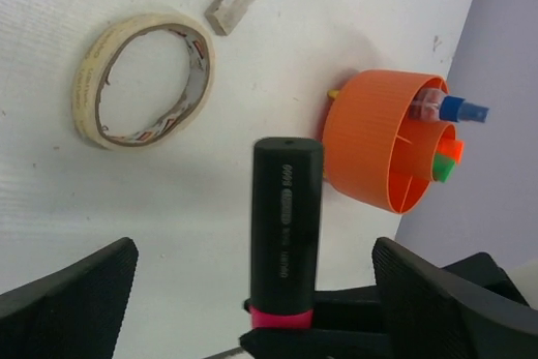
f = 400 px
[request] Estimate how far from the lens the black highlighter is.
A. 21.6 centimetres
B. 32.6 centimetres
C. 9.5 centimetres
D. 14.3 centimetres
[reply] D
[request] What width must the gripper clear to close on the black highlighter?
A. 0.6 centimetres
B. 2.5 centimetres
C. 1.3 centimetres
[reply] B
